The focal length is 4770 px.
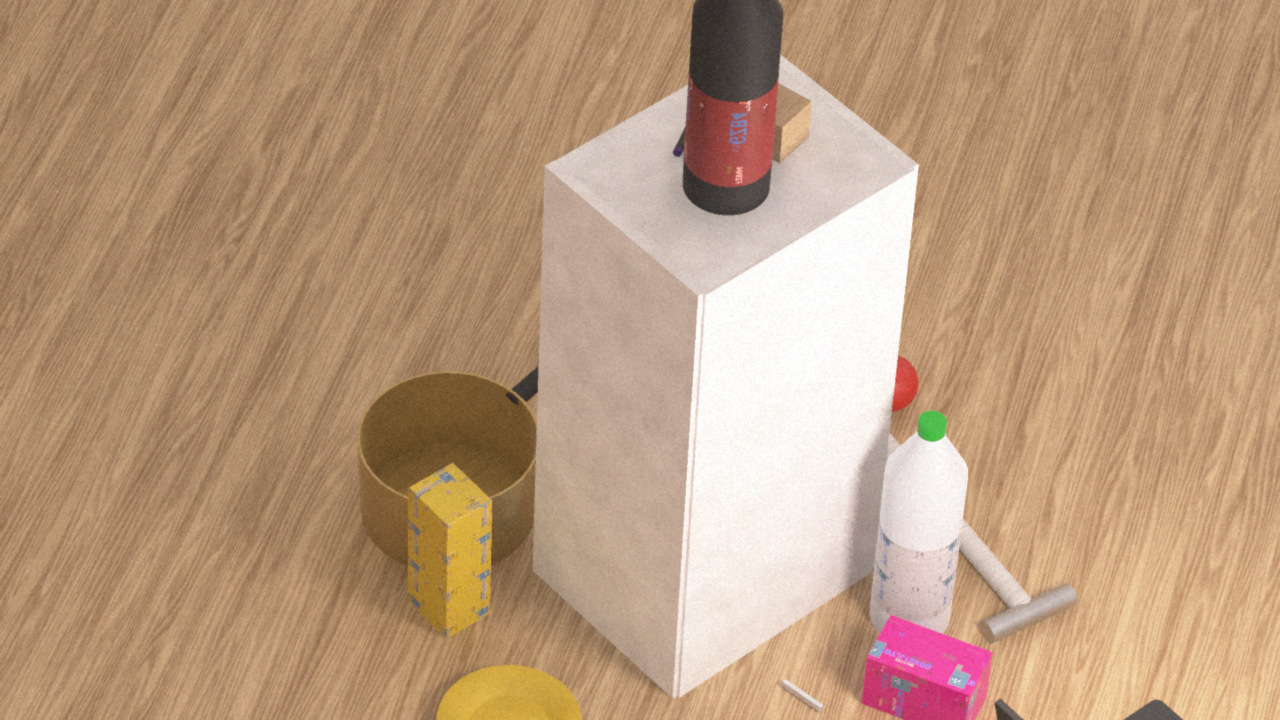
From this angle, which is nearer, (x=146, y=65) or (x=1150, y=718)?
(x=1150, y=718)

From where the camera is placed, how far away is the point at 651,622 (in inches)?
199.56

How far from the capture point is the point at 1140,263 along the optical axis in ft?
18.345

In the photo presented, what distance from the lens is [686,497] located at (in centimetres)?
488.0

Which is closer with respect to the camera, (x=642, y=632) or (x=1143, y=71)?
(x=642, y=632)

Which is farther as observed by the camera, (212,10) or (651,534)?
(212,10)

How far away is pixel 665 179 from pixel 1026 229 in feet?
3.118

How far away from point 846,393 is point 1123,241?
75.5 cm

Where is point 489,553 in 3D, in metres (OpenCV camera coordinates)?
(-0.161, 0.207, 5.111)

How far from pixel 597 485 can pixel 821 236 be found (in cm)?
43.3

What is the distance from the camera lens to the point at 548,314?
193.86 inches

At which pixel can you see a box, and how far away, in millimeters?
[925,674], 5047 millimeters

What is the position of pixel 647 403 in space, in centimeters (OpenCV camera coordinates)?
(0.8, 4.4, 484.8)

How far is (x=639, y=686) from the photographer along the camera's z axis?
16.809 feet

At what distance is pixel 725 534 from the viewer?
497.4 centimetres

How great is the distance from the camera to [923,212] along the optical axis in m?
5.637

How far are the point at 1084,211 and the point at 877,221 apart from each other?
2.915 ft

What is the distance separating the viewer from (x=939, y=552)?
5.072m
